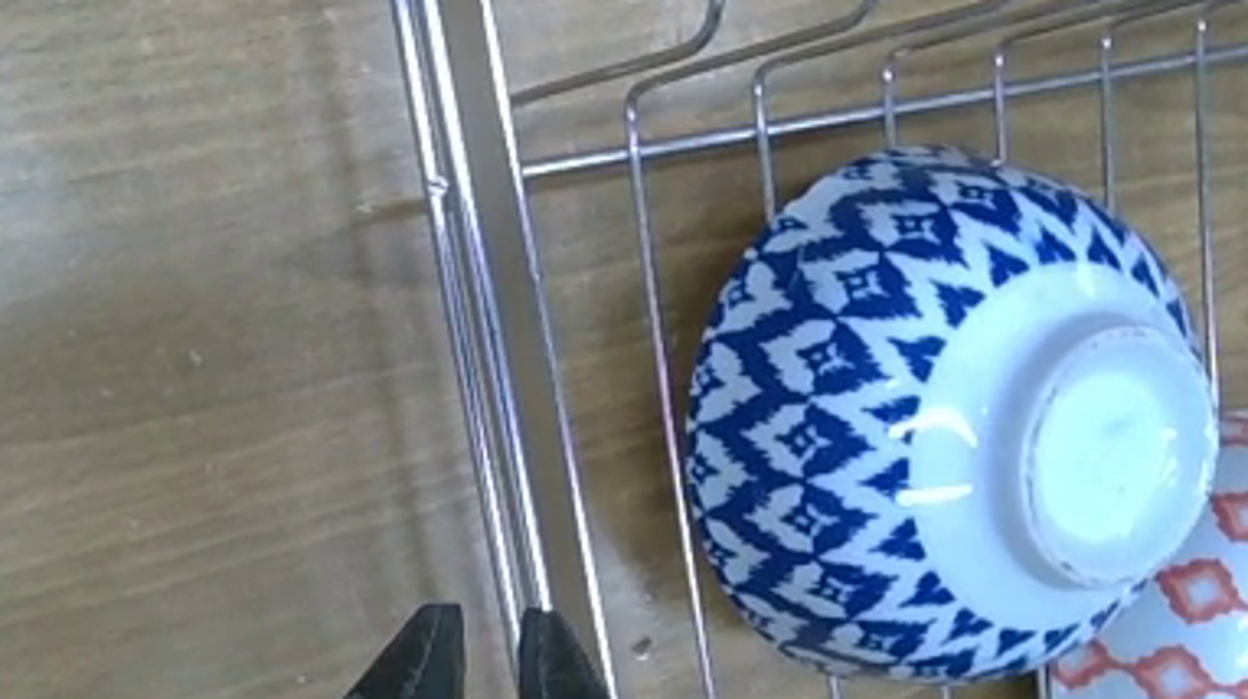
How broad is the blue-patterned bowl (inches)?

3.9 inches.

